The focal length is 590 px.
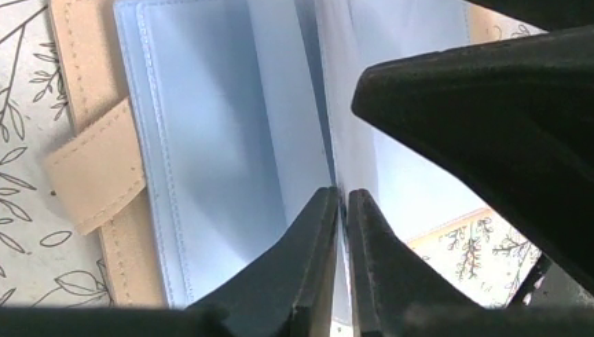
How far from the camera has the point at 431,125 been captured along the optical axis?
0.393 feet

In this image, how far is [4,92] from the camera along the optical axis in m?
0.154

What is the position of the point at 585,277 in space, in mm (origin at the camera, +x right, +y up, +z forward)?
(57, -22, 115)

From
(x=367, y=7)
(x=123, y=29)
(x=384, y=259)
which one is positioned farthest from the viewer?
(x=367, y=7)

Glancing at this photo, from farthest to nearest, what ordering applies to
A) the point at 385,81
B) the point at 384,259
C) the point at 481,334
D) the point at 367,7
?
the point at 367,7 > the point at 385,81 > the point at 384,259 > the point at 481,334

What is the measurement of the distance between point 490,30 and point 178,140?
147 mm

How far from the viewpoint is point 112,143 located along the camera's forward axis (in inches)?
6.22

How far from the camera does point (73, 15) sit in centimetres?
15.7

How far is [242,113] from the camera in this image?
0.576ft

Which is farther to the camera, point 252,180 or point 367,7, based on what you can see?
point 367,7

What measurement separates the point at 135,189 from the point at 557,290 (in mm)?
210

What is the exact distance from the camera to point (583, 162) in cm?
10.3

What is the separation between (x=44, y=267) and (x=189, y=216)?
3.8cm

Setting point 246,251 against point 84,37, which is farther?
point 246,251

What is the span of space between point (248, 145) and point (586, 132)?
101mm

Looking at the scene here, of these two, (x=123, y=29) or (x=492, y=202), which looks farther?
(x=123, y=29)

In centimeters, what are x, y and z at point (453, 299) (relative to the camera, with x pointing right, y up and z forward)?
(2.1, -1.8, 8.1)

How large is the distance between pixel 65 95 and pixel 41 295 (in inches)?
2.06

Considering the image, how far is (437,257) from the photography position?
0.237m

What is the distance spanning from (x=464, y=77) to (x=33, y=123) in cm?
11.1

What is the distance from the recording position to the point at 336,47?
0.567 ft

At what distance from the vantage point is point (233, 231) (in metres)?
0.177

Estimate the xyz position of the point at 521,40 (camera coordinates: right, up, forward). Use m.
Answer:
(0.041, 0.023, 0.103)
